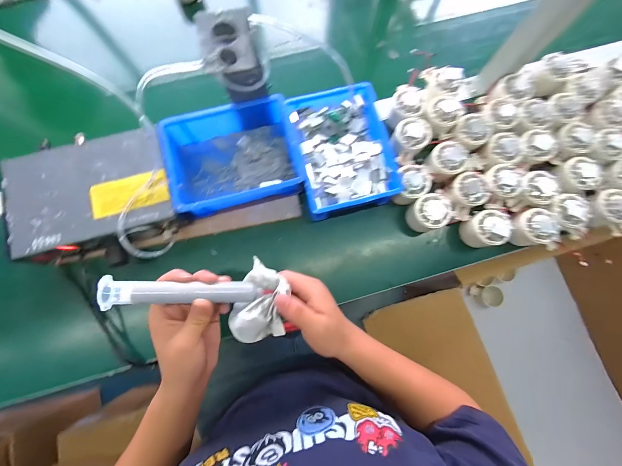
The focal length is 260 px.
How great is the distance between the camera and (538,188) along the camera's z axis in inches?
16.49

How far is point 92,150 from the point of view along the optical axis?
1.285 feet

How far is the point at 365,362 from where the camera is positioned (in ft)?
1.220

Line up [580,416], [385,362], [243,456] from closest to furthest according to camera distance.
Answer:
[243,456] < [385,362] < [580,416]

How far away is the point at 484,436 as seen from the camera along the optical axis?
315 mm

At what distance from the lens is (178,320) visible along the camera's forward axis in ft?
1.085

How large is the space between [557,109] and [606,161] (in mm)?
123

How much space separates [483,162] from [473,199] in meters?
0.086

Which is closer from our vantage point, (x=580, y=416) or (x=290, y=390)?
(x=290, y=390)

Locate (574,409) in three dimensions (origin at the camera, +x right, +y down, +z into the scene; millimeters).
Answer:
(814, 543, 805)

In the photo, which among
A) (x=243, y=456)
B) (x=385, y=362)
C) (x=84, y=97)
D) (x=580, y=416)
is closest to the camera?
(x=243, y=456)

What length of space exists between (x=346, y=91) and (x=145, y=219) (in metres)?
0.368

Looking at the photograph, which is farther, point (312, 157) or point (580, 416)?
point (580, 416)

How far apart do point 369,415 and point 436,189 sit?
0.355 metres

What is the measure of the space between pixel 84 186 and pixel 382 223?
0.489 m

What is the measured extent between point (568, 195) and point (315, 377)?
51.0 cm

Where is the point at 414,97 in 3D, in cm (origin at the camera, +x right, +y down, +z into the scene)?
(17.6, -23.1, 44.3)

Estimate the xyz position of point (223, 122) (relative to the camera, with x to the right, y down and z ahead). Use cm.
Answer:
(-14.5, -18.3, 43.5)

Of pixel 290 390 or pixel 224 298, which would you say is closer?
pixel 224 298

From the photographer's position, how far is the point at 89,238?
37.2 centimetres

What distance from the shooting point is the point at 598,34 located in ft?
2.226

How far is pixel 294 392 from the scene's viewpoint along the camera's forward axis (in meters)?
0.407

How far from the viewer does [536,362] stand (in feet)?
2.905
